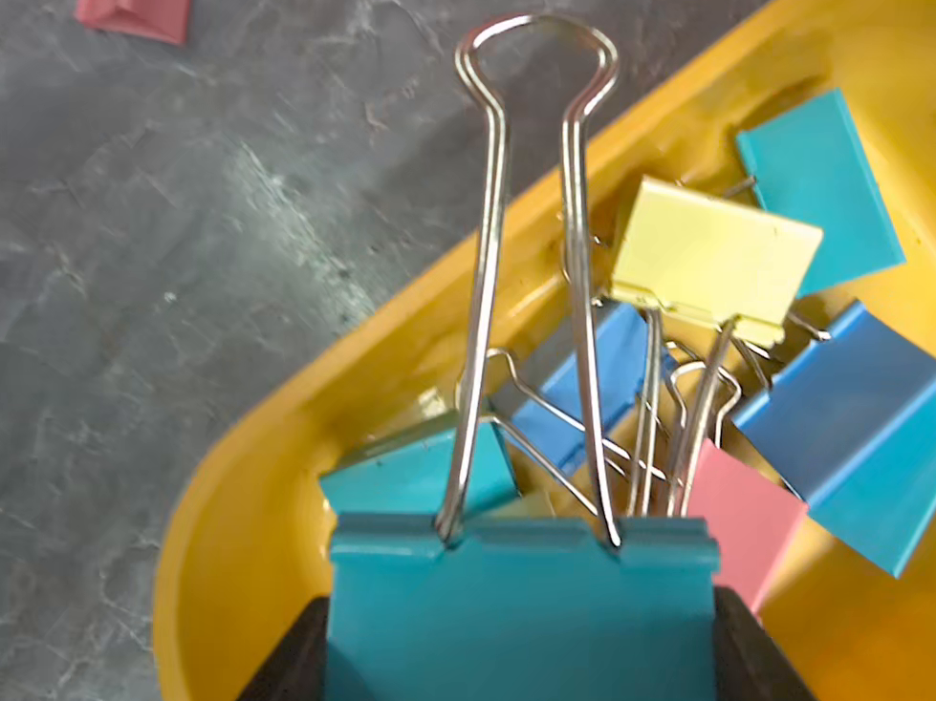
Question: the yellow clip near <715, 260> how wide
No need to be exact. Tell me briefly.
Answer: 33 millimetres or so.

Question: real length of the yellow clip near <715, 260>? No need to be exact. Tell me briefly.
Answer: Best guess, 49 millimetres.

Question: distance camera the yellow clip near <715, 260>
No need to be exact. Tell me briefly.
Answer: The yellow clip near <715, 260> sits about 176 millimetres away.

